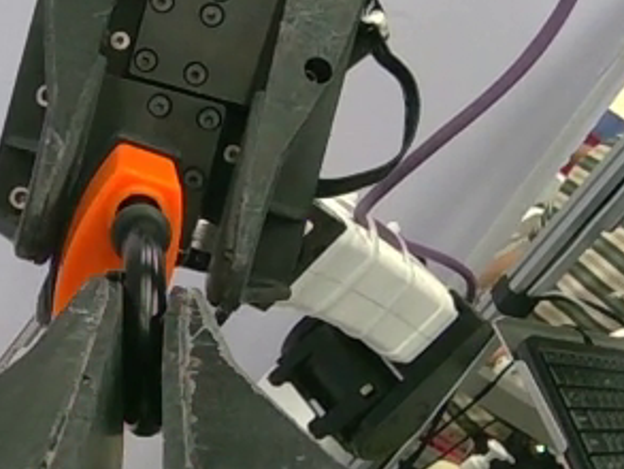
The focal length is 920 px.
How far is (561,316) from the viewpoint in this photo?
0.88 m

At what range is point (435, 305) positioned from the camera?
559mm

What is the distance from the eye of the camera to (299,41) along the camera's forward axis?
0.24 meters

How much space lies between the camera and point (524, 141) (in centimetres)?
92.0

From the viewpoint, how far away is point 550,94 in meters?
0.90

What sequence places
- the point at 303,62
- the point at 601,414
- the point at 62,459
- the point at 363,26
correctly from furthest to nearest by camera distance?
the point at 601,414 → the point at 363,26 → the point at 303,62 → the point at 62,459

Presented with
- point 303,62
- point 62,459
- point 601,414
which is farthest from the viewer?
point 601,414

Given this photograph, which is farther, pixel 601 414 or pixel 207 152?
pixel 601 414

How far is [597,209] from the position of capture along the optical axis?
2.731ft

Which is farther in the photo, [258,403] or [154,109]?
[154,109]

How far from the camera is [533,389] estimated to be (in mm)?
790

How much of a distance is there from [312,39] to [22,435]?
17.9cm

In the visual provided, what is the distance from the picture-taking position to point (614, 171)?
2.700 feet

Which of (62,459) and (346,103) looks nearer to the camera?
(62,459)

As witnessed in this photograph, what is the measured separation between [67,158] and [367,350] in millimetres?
429

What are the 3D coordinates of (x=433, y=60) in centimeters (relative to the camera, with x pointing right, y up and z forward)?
(10.9, 16.1, 86.9)

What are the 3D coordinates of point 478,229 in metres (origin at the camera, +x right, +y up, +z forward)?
(0.161, 0.006, 0.952)

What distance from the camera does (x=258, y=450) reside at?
8.3 cm

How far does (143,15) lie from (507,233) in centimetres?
74.1

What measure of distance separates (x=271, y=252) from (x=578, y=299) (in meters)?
0.63

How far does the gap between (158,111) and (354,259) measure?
0.23 meters

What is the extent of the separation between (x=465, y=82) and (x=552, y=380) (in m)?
0.28

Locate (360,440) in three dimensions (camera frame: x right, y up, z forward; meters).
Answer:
(0.029, -0.129, 0.599)
